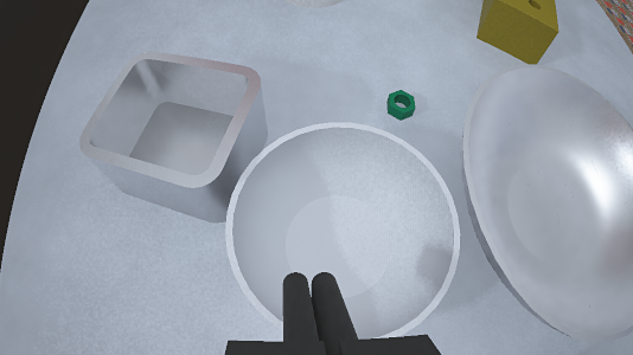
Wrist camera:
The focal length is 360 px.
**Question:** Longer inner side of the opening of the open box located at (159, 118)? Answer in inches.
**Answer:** around 2.7 inches

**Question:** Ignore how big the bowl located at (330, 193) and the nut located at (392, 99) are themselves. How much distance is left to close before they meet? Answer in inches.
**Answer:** around 1.8 inches

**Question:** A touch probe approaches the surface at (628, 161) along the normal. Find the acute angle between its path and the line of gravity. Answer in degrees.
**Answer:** around 61 deg

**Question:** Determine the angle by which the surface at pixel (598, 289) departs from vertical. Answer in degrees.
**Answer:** around 51 deg

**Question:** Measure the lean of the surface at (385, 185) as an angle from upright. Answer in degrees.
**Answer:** around 41 deg

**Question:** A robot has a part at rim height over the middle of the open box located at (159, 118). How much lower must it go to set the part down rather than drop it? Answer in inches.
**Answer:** around 1.6 inches

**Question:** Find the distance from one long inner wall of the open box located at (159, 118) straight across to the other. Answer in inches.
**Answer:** around 2.3 inches

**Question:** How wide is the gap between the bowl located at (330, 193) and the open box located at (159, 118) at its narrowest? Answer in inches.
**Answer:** around 0.2 inches

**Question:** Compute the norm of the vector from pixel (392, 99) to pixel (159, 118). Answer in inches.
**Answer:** around 5.7 inches

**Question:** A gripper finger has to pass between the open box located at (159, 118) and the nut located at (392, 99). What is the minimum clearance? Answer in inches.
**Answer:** around 3.0 inches

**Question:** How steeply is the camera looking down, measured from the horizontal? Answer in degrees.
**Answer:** around 64 deg

